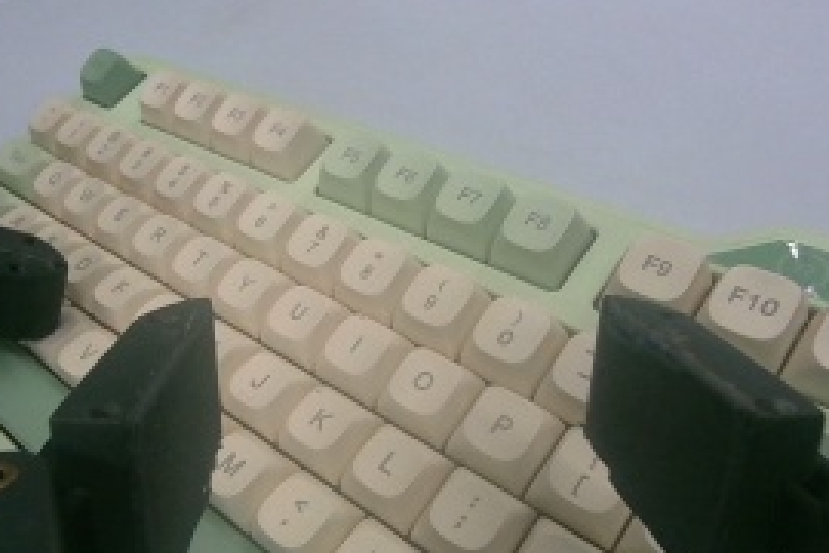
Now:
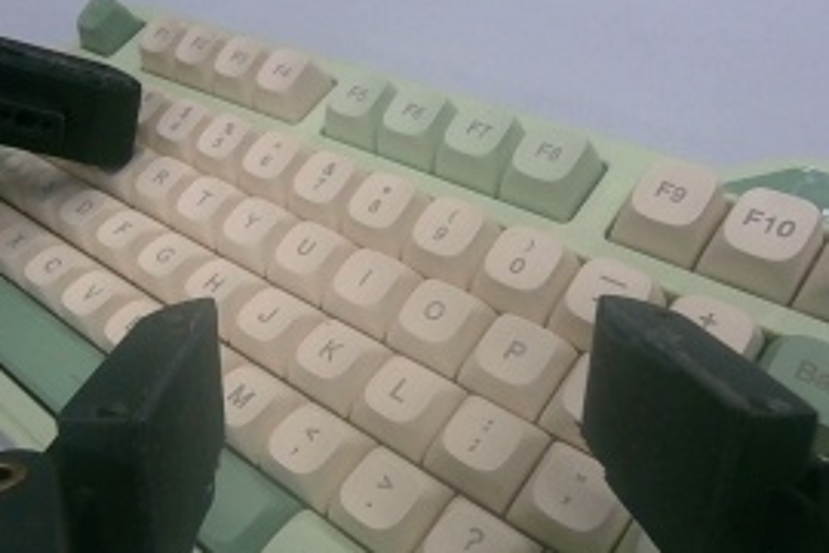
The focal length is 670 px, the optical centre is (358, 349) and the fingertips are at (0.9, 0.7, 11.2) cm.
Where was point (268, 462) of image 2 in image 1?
[258, 533]
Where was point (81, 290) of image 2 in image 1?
[78, 349]
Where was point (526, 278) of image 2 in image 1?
[514, 350]
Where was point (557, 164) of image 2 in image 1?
[545, 234]
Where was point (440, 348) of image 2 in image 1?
[428, 420]
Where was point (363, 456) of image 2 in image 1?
[351, 529]
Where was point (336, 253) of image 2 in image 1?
[328, 319]
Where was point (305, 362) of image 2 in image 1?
[296, 432]
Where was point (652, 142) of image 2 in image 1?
[639, 212]
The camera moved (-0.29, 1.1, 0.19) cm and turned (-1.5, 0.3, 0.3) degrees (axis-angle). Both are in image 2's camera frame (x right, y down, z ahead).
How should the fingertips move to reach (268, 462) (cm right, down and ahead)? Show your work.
In image 1: (258, 533)
Lens distortion: small
With the camera's turn undone = (258, 533) rotated by (1.5, -0.3, -0.3) degrees = (256, 515)
Shift in y = 515 - 462 = 53 px
Pixels from centre = 515 - 349 = 166 px
Depth = (focal length * move down - pixels from centre * move ahead) / shift = (670 * 1.1 - 166 * 0.19) / 53 = (737 - 31.54) / 53 = 705.46 / 53 = 13.3 cm
Right of the camera = (x - centre x) * depth / focal length = (268 - 358) * 13.3 / 670 = -1.8 cm
Down from the camera = (y - centre y) * depth / focal length = (462 - 349) * 13.3 / 670 = 2.2 cm
Offset = (right, down, depth) - fingertips = (-1.8, 2.2, 13.3) - (0.9, 0.7, 11.2) = (-2.7, 1.5, 2.1) cm
Is that point where the fingertips would close? no
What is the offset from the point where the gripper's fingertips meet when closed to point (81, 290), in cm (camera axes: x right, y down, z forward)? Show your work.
In image 1: (78, 349)
Lens distortion: small
With the camera's turn undone = (78, 349) rotated by (1.5, -0.3, -0.3) degrees = (74, 333)
Shift in y = 333 - 290 = 43 px
Pixels from centre = 333 - 349 = -16 px
Depth = (focal length * move down - pixels from centre * move ahead) / shift = (670 * 1.1 - (-16) * 0.19) / 43 = (737 - (-3.04)) / 43 = 740.04 / 43 = 17.2 cm
Right of the camera = (x - centre x) * depth / focal length = (81 - 358) * 17.2 / 670 = -7.1 cm
Down from the camera = (y - centre y) * depth / focal length = (290 - 349) * 17.2 / 670 = -1.5 cm
Offset = (right, down, depth) - fingertips = (-7.1, -1.5, 17.2) - (0.9, 0.7, 11.2) = (-8.0, -2.2, 6.0) cm
Is that point where the fingertips would close? no
